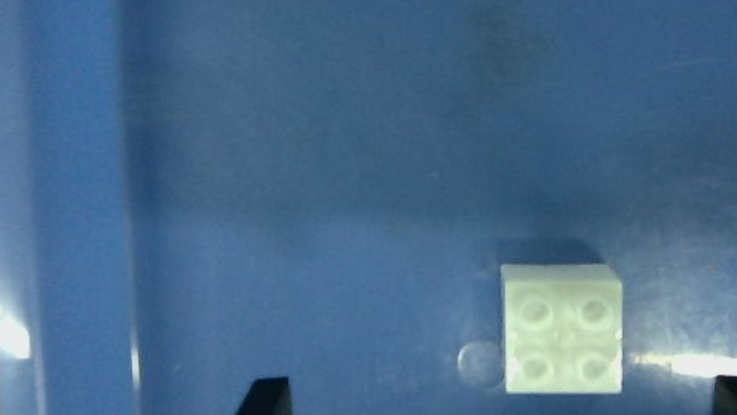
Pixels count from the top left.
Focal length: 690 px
Relative to the camera, the block sits at a depth of 21.6 centimeters.
The block is roughly 3.6 centimeters across.
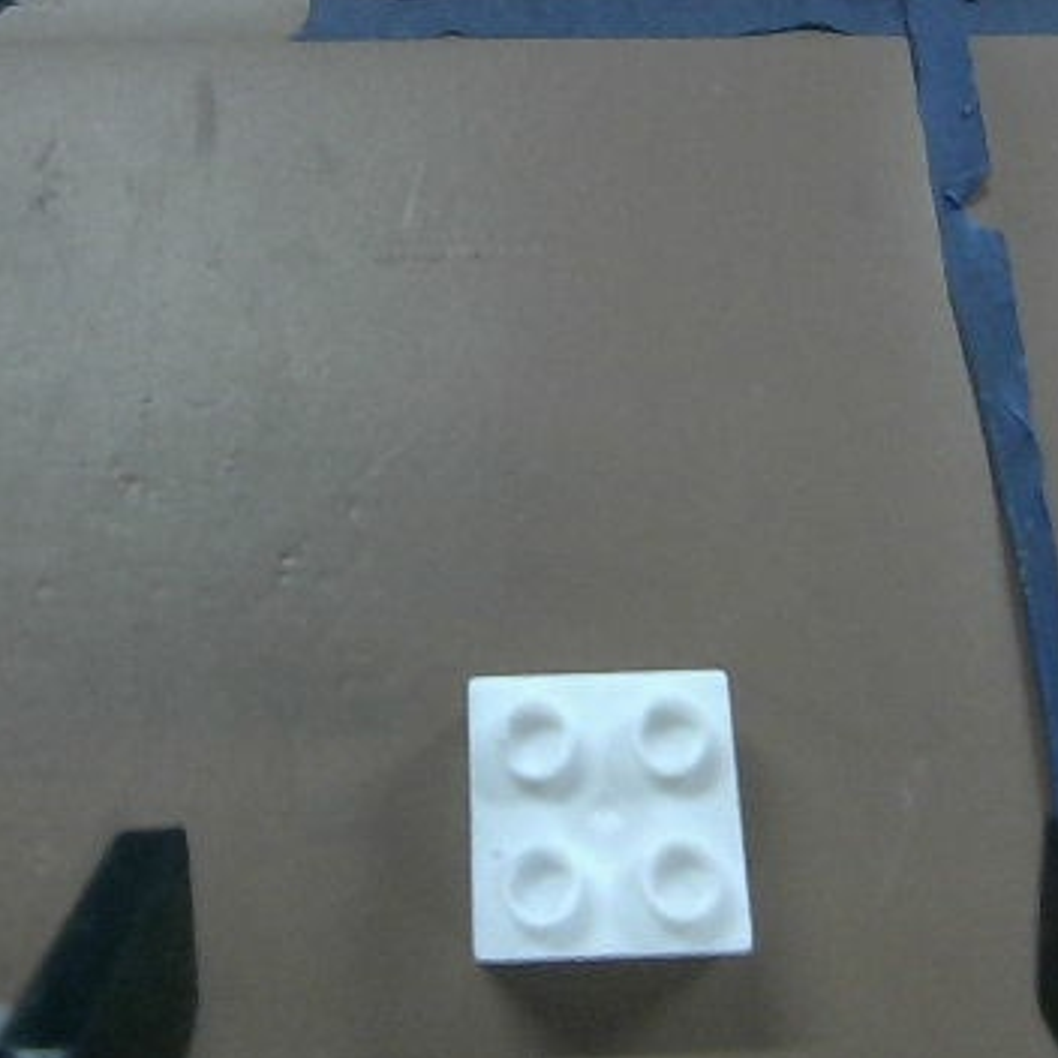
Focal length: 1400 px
Relative to the camera, the block sits at a depth of 16.0 centimeters.
